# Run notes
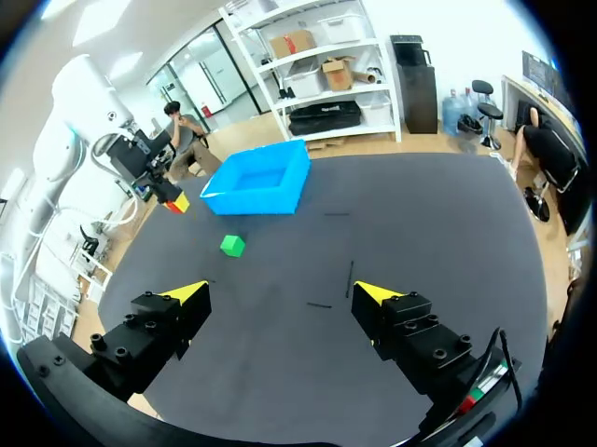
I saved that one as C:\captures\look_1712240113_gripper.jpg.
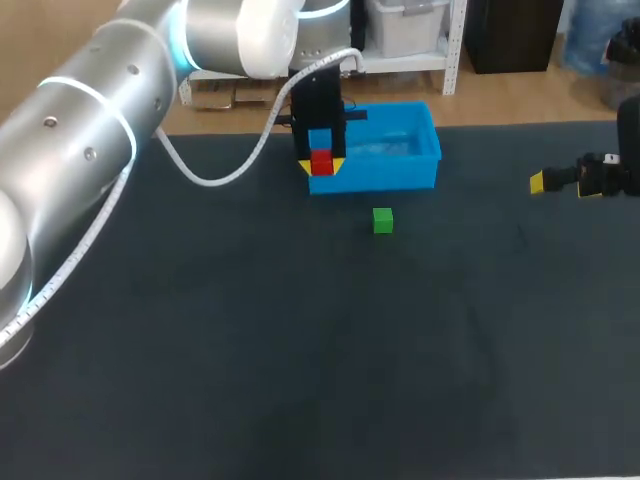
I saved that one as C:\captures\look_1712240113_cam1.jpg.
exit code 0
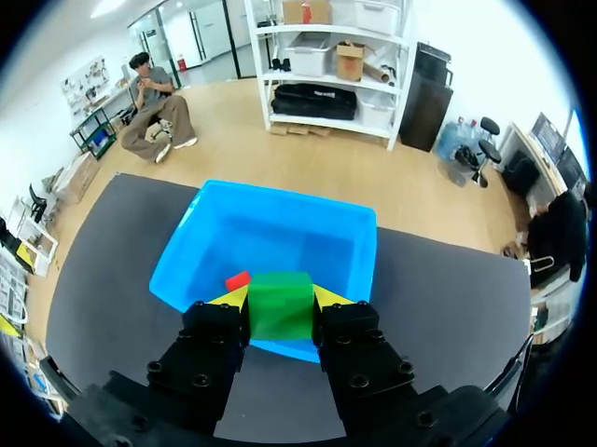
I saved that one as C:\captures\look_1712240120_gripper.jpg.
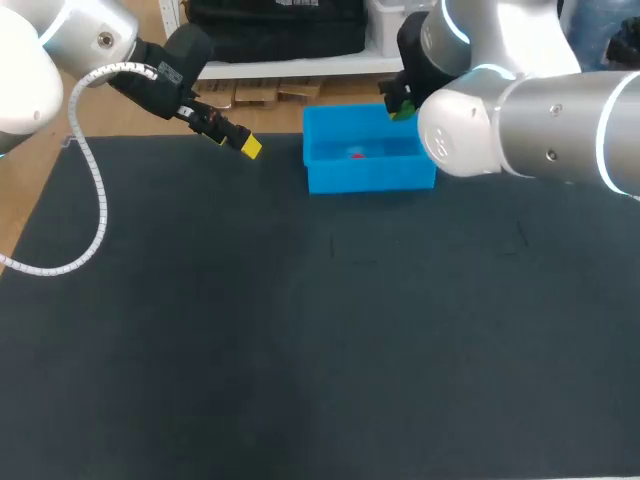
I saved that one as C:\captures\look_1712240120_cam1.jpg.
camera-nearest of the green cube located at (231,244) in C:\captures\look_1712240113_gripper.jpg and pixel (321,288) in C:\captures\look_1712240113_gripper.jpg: Pixel (321,288) in C:\captures\look_1712240113_gripper.jpg
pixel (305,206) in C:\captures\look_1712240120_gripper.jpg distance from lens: 23.6 cm
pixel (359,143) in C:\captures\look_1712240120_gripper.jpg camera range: 150.9 cm
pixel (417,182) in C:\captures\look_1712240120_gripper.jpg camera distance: 124.8 cm
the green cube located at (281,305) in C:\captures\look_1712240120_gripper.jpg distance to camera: 9.5 cm
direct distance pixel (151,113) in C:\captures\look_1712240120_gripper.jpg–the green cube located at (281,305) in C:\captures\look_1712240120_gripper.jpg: 207.3 cm
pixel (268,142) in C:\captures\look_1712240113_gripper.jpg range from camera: 237.1 cm
